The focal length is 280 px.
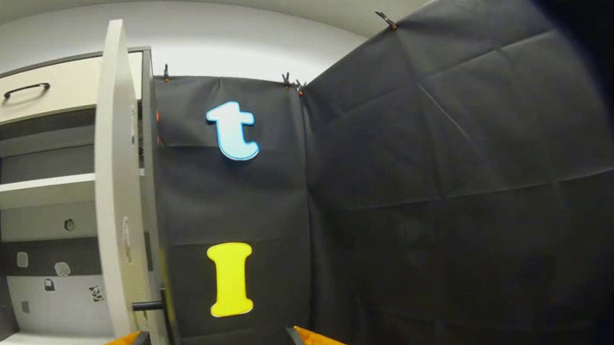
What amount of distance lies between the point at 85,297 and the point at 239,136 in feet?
2.851

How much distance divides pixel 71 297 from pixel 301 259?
2.908 ft

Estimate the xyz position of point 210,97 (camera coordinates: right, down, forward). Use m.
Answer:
(-0.382, -0.367, 1.085)

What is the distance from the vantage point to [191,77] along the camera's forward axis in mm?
1077

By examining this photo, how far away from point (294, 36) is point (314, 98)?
0.725m

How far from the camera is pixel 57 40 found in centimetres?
85.0

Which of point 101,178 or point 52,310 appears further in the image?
point 52,310

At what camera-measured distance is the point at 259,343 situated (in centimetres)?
92.1

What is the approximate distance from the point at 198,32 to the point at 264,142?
0.827 metres

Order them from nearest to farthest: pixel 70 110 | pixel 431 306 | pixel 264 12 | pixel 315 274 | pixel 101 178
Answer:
pixel 101 178 → pixel 70 110 → pixel 431 306 → pixel 315 274 → pixel 264 12

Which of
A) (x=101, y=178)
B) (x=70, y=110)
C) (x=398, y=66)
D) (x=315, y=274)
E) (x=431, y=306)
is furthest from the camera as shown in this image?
(x=315, y=274)

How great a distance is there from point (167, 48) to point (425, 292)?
1.521 meters

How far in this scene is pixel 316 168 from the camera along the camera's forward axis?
118.5 centimetres

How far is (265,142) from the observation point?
1.157 metres

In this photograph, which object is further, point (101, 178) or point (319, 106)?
point (319, 106)

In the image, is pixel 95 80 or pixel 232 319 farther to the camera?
pixel 232 319

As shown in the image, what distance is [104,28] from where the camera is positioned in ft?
3.344

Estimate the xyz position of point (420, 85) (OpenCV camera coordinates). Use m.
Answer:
(0.357, -0.293, 0.753)

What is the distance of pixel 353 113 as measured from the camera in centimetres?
100.9

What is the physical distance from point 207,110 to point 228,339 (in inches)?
41.26

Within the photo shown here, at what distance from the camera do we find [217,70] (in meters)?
1.192

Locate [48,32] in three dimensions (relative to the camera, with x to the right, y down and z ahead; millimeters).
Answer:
(-1226, -973, 825)

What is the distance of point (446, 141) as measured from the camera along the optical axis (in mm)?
686
